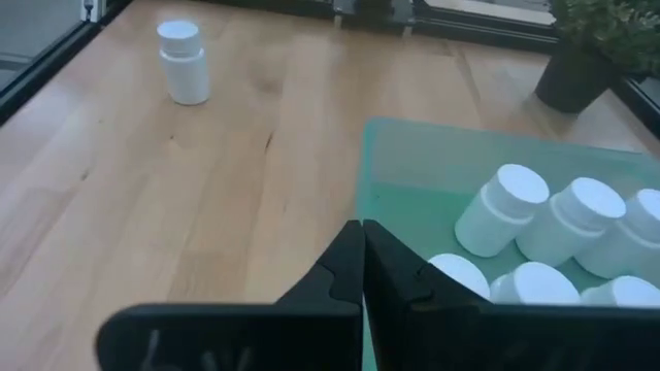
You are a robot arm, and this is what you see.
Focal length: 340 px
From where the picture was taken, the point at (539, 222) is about 257 mm away.
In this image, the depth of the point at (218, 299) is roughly 218 mm.
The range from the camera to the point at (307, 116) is 355 mm.
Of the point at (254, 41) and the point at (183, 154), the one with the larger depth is the point at (254, 41).
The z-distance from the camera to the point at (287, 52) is 437 mm.
